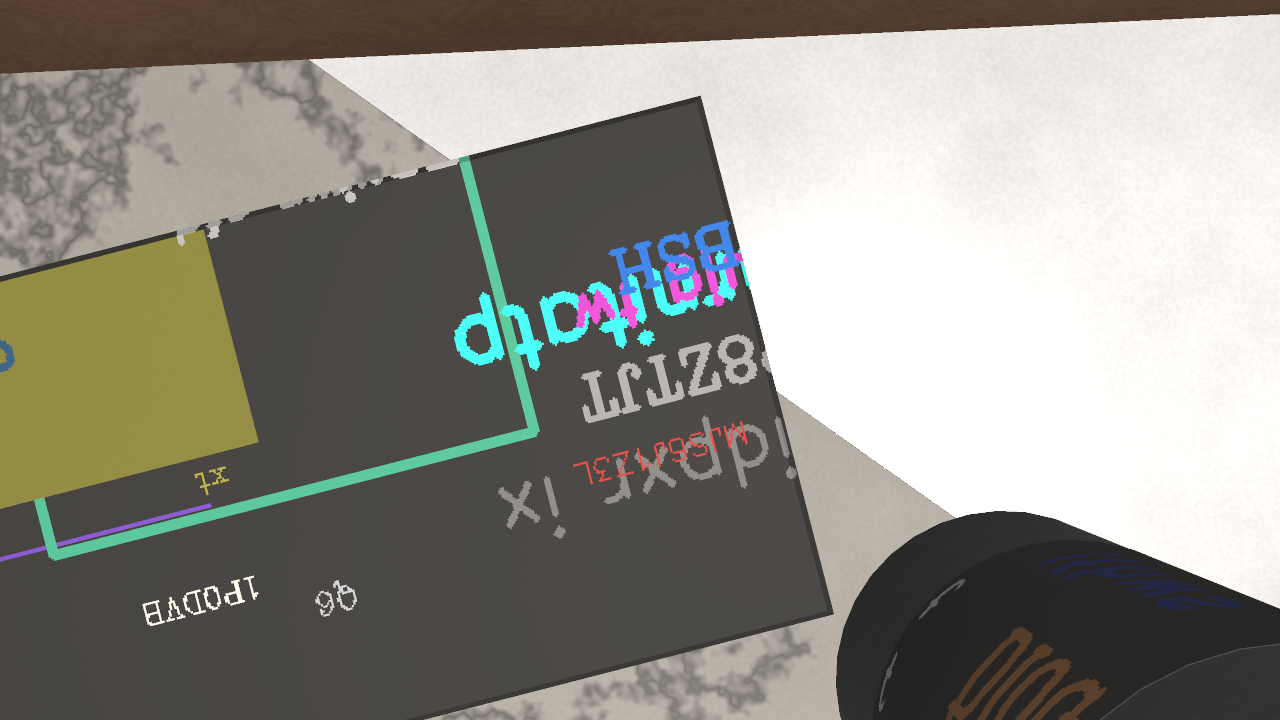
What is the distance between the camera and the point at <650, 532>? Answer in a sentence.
Along the camera's viewing axis, the point at <650, 532> is 0.180 meters out.
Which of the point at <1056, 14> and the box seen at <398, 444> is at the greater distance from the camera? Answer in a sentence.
Of the point at <1056, 14> and the box seen at <398, 444>, the one sitting further away is the point at <1056, 14>.
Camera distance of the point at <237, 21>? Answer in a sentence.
The range from the camera to the point at <237, 21> is 0.223 meters.
